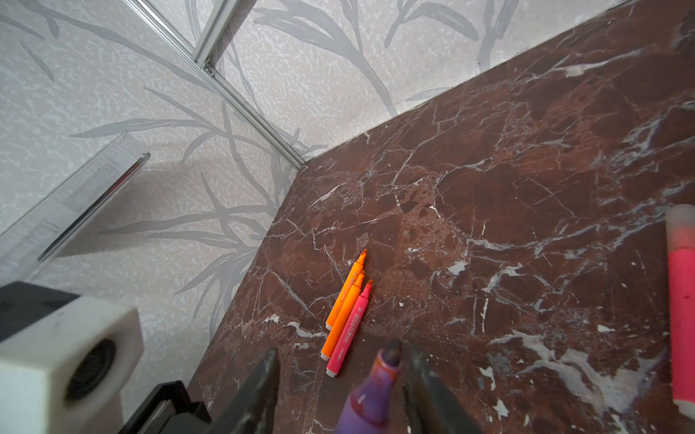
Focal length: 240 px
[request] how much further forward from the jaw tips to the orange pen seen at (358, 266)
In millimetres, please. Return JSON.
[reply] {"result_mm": 240}
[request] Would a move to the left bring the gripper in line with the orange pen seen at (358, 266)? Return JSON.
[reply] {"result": false}
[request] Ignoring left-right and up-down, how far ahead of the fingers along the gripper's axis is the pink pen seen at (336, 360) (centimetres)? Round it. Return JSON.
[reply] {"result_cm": 14}
